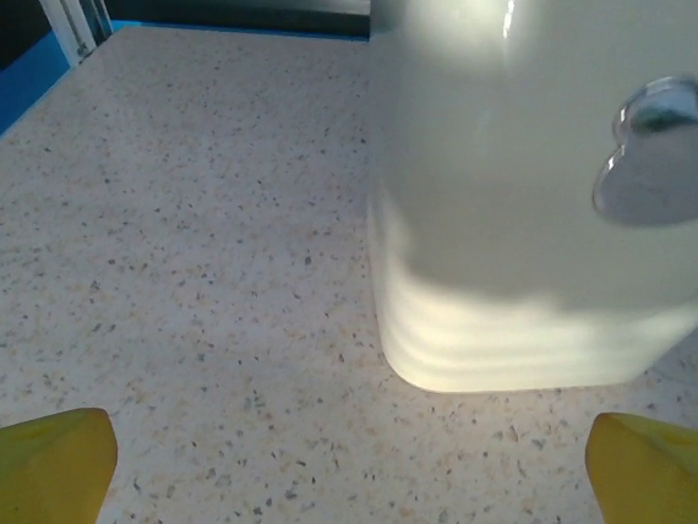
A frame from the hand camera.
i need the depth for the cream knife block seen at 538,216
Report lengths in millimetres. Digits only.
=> 118
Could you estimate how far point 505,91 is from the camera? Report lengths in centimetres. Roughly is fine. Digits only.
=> 9
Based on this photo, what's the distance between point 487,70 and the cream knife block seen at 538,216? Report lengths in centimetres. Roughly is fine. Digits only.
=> 4
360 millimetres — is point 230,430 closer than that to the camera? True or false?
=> True.
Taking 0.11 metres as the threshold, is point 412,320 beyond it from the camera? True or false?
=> True.
